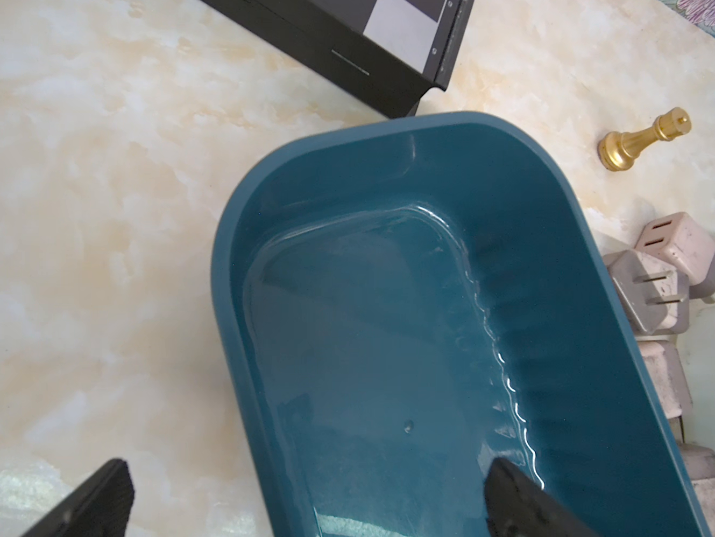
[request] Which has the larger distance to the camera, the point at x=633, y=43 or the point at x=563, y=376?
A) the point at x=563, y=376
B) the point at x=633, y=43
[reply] B
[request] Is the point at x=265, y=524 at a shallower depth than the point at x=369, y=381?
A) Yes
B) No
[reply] A
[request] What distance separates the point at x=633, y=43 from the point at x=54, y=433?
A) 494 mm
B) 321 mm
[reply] A
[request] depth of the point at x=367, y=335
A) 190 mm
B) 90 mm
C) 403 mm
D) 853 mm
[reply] A
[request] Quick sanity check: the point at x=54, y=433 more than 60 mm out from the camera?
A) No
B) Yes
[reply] B
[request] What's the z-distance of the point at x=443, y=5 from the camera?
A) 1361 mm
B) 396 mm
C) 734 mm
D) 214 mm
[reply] D
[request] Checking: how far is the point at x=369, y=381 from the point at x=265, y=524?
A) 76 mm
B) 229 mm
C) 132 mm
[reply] A
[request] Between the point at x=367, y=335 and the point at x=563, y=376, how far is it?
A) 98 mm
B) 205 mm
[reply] A
